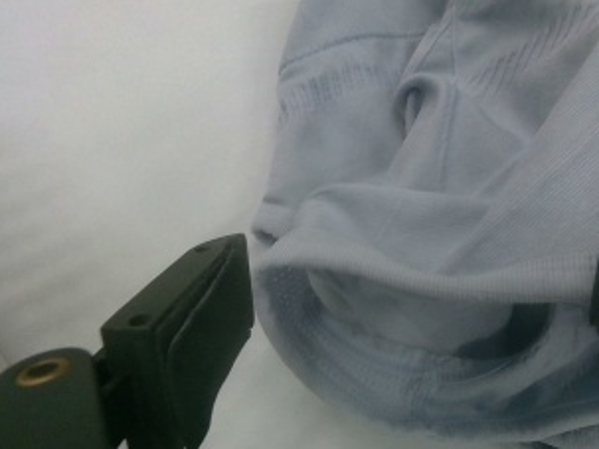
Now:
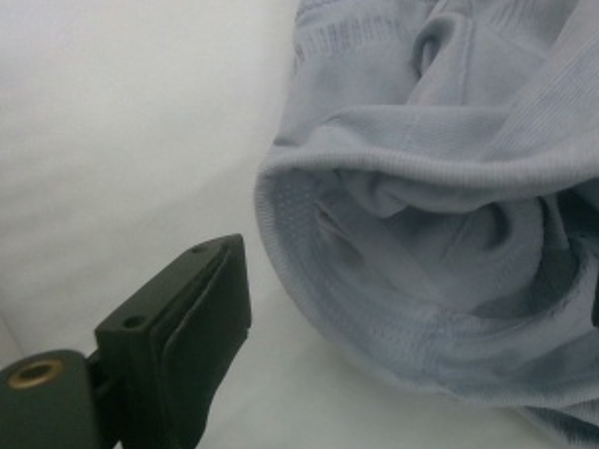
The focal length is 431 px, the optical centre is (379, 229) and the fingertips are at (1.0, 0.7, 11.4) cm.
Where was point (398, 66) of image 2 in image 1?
[380, 113]
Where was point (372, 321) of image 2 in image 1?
[363, 370]
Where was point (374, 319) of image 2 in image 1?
[365, 368]
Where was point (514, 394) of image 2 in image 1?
[494, 431]
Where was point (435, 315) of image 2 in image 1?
[421, 359]
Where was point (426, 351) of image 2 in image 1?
[413, 394]
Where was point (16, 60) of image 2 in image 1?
[13, 130]
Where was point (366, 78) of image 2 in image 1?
[349, 128]
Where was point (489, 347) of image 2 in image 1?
[471, 388]
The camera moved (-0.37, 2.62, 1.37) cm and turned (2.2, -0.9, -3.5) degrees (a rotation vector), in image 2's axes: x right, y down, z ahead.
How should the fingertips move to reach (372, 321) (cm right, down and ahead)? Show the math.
Match in image 1: (363, 370)
Lens distortion: small
Corrected for the turn = (363, 370) rotated by (-2.2, 0.9, 3.5) degrees = (360, 387)
Shift in y = 387 - 321 = 66 px
Pixels from centre = 387 - 229 = 158 px
Depth = (focal length × move down - pixels from centre × move ahead) / shift = (431 × 2.62 - 158 × 1.37) / 66 = (1129.22 - 216.46) / 66 = 912.76 / 66 = 13.8 cm
Right of the camera = (x - centre x) × depth / focal length = (372 - 379) × 13.8 / 431 = -0.2 cm
Down from the camera = (y - centre y) × depth / focal length = (321 - 229) × 13.8 / 431 = 2.9 cm
From the fingertips = (right, down, depth) - fingertips = (-0.2, 2.9, 13.8) - (1.0, 0.7, 11.4) = (-1.2, 2.2, 2.4) cm
Would closing now pinch that exact spot? no
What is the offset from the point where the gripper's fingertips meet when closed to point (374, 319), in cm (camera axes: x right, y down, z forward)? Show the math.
Match in image 1: (365, 368)
Lens distortion: small
Corrected for the turn = (365, 368) rotated by (-2.2, 0.9, 3.5) degrees = (363, 385)
Shift in y = 385 - 319 = 66 px
Pixels from centre = 385 - 229 = 156 px
Depth = (focal length × move down - pixels from centre × move ahead) / shift = (431 × 2.62 - 156 × 1.37) / 66 = (1129.22 - 213.72) / 66 = 915.5 / 66 = 13.9 cm
Right of the camera = (x - centre x) × depth / focal length = (374 - 379) × 13.9 / 431 = -0.2 cm
Down from the camera = (y - centre y) × depth / focal length = (319 - 229) × 13.9 / 431 = 2.9 cm
From the fingertips = (right, down, depth) - fingertips = (-0.2, 2.9, 13.9) - (1.0, 0.7, 11.4) = (-1.2, 2.2, 2.5) cm
Would closing now pinch that exact spot? no
